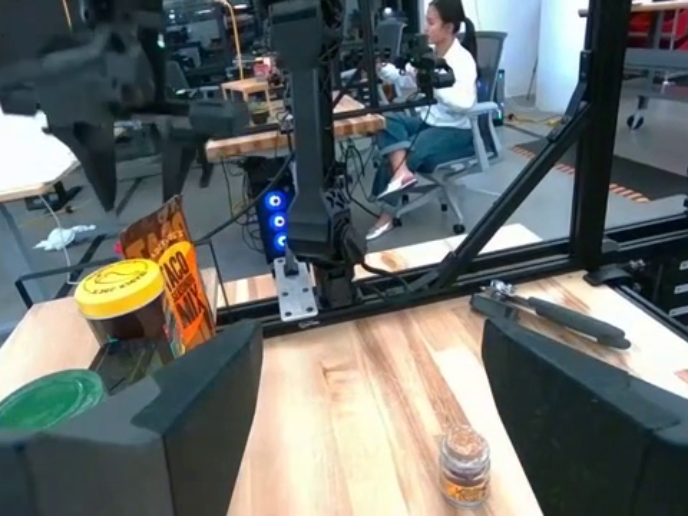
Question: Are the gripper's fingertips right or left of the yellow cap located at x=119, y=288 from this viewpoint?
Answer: Right.

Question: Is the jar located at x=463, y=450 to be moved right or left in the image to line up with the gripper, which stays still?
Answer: Left.

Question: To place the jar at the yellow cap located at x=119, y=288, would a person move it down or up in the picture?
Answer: Up.

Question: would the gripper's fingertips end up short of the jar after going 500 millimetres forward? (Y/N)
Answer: N.

